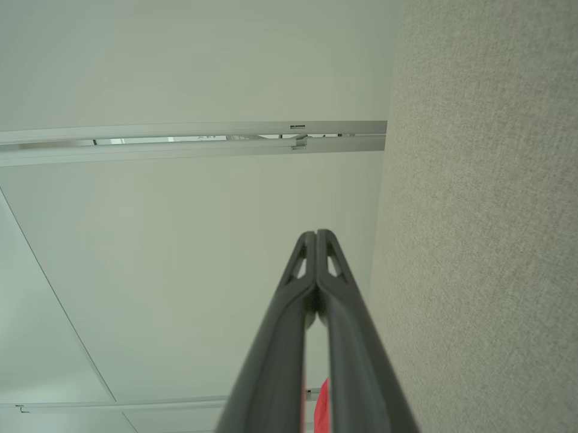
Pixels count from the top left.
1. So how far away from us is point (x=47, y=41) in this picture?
64.7 cm
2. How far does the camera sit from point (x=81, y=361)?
104.6 cm
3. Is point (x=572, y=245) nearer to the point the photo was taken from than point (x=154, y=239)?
yes
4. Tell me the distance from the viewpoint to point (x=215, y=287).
91.9 cm
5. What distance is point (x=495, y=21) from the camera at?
17.5 cm
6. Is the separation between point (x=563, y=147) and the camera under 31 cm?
yes
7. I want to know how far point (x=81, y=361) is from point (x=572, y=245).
134.1 cm
